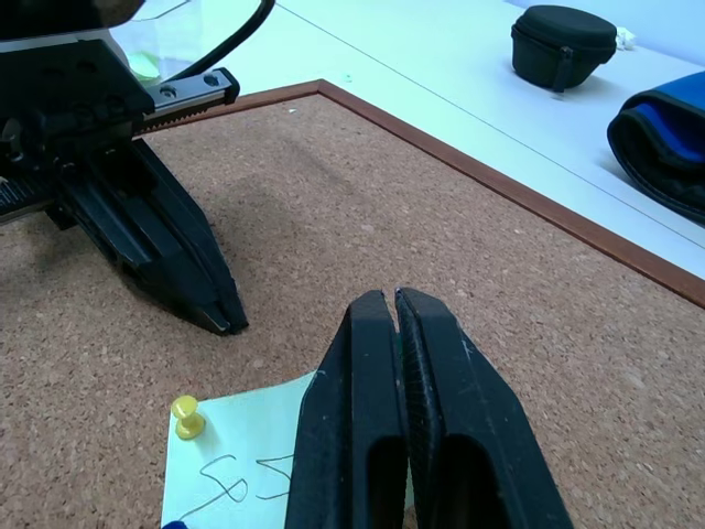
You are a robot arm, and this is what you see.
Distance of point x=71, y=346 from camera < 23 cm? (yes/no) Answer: yes
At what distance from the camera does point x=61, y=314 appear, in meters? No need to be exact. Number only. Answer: 0.15
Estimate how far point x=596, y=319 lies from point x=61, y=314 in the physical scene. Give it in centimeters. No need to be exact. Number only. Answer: 20
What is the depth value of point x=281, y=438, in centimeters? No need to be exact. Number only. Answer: 13
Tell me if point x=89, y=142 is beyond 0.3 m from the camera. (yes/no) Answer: no
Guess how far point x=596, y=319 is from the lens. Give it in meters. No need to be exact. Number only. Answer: 0.17
